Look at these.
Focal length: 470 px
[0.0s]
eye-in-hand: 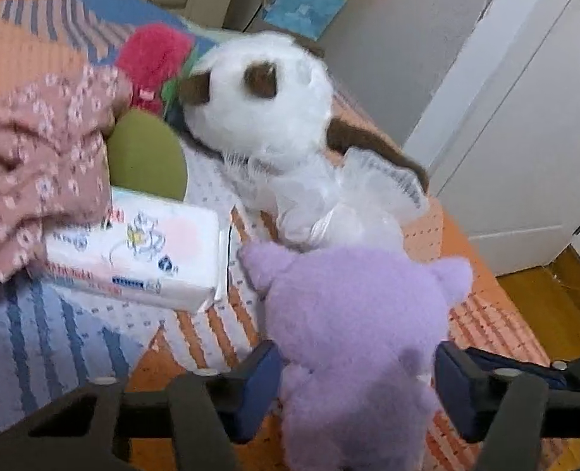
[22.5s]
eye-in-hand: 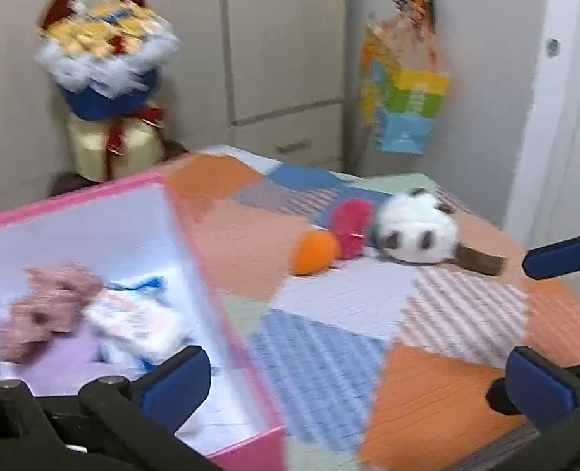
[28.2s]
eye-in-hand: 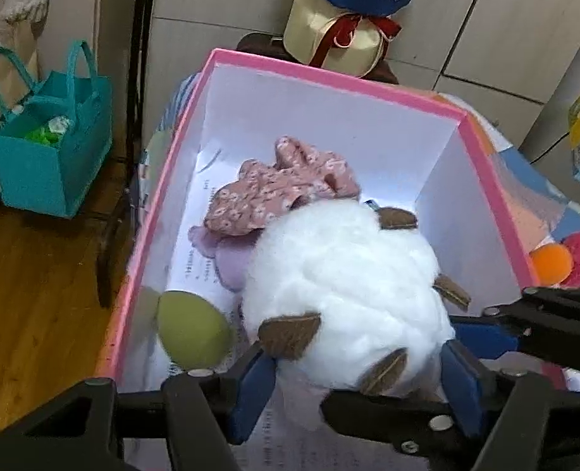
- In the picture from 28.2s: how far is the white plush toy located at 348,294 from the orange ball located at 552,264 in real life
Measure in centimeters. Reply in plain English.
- Somewhere around 32.7 centimetres.
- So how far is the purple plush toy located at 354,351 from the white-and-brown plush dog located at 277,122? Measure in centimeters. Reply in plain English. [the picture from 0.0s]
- 11.4 centimetres
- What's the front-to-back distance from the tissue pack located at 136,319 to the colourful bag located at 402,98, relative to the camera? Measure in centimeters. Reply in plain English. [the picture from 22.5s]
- 53.0 centimetres.
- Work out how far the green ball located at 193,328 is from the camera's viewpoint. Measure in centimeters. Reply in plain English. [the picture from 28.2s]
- Approximately 25.4 centimetres.
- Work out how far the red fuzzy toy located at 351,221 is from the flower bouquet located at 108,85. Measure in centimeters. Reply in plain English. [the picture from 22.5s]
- It comes to 51.9 centimetres.
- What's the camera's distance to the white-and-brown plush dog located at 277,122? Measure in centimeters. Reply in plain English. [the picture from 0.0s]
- Roughly 22.1 centimetres from the viewpoint.
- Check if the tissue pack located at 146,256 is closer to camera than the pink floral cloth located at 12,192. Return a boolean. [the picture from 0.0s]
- false
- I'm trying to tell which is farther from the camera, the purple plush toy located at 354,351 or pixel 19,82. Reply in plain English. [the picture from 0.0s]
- I'd go with pixel 19,82.
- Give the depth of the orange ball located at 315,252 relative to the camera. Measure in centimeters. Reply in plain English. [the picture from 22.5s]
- It's 46.8 centimetres away.
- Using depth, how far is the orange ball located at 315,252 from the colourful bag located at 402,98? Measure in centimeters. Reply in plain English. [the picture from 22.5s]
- approx 54.9 centimetres
